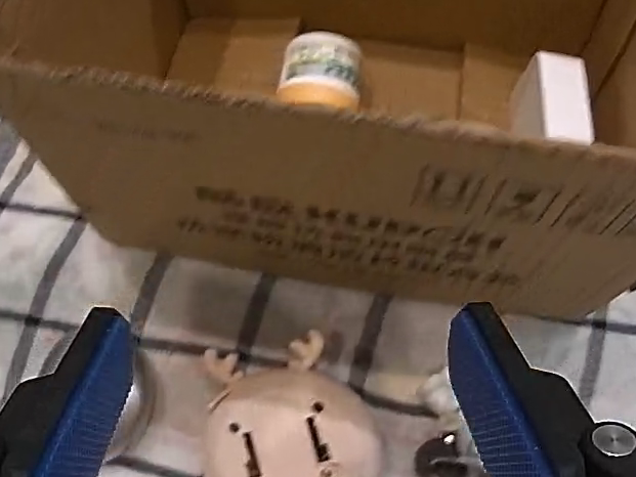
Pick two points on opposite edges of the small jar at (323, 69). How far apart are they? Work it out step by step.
Actual size ~ 3.7 cm
Opposite edges: (282, 65), (361, 74)
Size in the image = sqrt((361 - 282)**2 + (74 - 65)**2) = 80 px
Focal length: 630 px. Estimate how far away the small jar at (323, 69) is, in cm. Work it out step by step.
Distance = focal length * actual size / size in the image = 630 * 3.7 / 80 = 29.1 cm
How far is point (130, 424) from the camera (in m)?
0.242
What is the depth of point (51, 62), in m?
0.217
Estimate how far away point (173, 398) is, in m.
0.265
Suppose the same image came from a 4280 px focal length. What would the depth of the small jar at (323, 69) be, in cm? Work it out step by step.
Distance = focal length * actual size / size in the image = 4280 * 3.7 / 80 = 197.9 cm
